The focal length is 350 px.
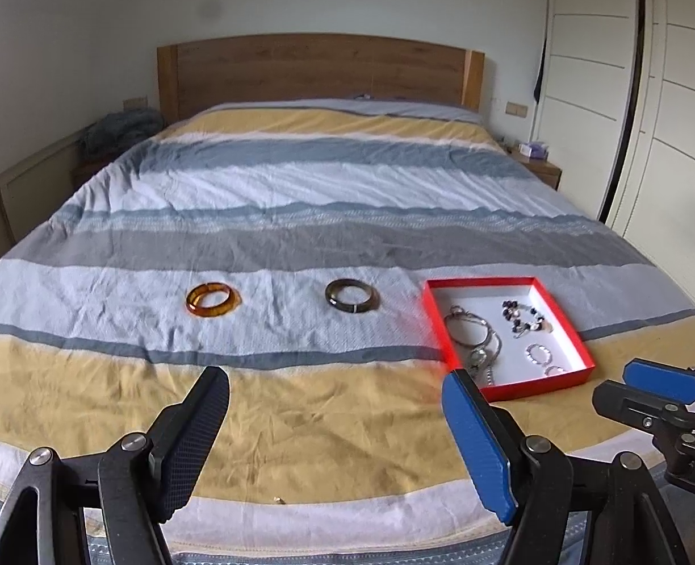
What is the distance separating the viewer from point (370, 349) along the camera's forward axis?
0.435 m

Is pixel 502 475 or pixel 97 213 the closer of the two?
pixel 502 475

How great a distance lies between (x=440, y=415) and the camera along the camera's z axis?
0.355 metres

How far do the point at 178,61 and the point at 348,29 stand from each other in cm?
95.0

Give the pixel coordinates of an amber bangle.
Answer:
(210, 299)

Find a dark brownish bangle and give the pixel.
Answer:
(352, 296)

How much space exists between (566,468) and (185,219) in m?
0.781

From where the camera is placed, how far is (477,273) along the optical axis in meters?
0.587

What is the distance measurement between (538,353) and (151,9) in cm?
227.5

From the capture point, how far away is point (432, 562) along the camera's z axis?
22.2 cm

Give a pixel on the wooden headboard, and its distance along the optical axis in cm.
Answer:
(320, 71), 163.0 cm

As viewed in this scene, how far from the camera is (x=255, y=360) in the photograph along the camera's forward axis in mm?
413

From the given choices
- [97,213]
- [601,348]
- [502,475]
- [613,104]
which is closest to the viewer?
[502,475]

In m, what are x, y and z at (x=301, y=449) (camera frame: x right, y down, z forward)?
(-0.044, 0.165, 0.316)

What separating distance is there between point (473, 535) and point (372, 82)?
1.957 metres

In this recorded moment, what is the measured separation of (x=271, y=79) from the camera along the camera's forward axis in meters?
1.620

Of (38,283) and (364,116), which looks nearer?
(38,283)

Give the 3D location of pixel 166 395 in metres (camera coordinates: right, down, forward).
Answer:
(-0.208, 0.131, 0.352)

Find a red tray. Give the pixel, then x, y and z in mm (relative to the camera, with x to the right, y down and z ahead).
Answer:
(538,387), at (236, 129, 371)

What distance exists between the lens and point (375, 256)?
2.017 feet

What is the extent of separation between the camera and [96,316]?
42.7 centimetres
